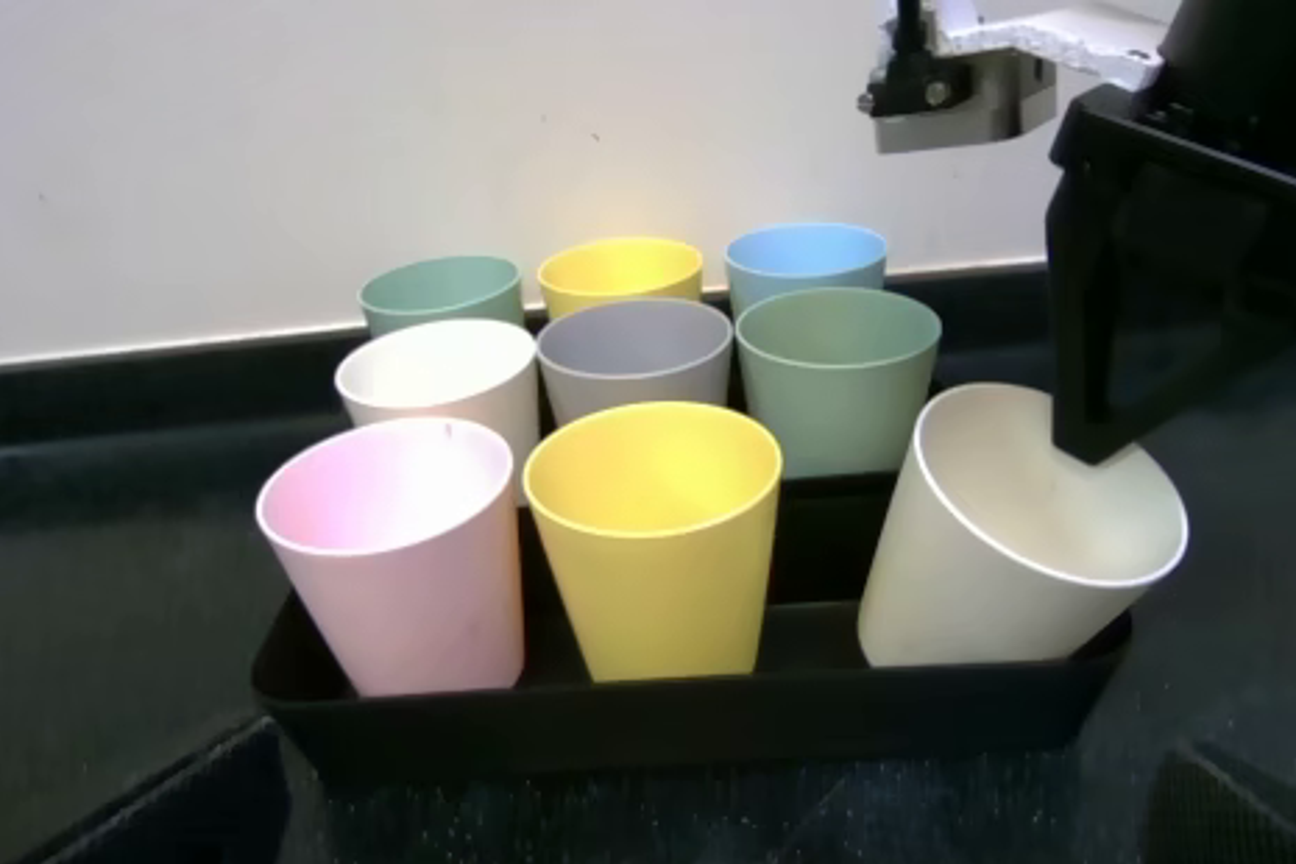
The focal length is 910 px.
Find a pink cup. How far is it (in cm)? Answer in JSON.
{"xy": [386, 505], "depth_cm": 31.2}
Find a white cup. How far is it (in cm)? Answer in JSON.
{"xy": [1091, 544], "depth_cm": 26.5}
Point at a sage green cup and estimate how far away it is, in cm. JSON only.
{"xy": [812, 394], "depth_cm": 32.6}
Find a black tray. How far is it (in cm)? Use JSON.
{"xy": [818, 706], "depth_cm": 26.4}
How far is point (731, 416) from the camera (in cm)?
29.1
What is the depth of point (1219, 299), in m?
0.204
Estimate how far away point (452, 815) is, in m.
0.273
